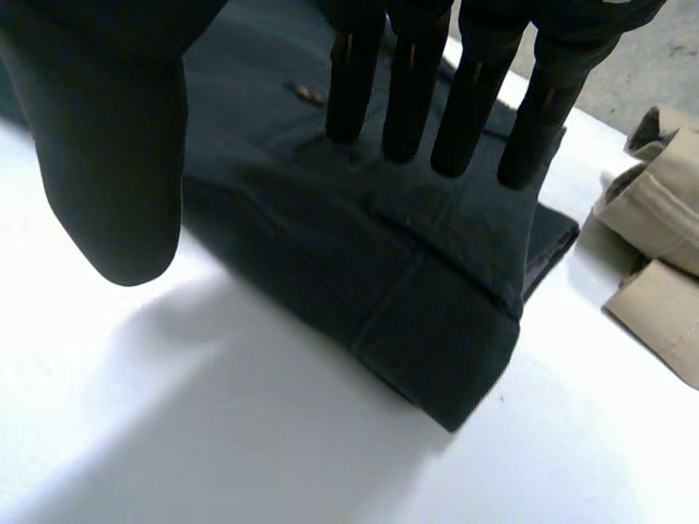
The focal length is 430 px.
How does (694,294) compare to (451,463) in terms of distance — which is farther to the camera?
(694,294)

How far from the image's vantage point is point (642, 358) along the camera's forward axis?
0.672 feet

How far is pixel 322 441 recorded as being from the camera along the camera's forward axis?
0.122 m

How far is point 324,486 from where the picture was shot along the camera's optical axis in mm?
114

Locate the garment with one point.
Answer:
[415,284]

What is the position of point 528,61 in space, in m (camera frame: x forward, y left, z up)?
(0.603, -0.258, 0.278)

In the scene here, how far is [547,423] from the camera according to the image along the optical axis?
6.14 inches

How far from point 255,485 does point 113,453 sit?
35 mm

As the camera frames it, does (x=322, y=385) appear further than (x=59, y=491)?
Yes

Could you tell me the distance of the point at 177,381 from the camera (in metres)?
0.120

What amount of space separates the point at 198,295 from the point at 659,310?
8.14 inches

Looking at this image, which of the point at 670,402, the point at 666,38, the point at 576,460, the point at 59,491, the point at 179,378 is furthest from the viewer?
the point at 666,38

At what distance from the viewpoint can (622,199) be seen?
8.60 inches

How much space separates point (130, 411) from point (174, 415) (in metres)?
0.011

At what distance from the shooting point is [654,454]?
0.163 m

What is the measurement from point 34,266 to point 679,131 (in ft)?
0.902

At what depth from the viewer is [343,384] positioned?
0.138m

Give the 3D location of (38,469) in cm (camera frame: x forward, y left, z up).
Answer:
(9.6, 6.9, -4.8)
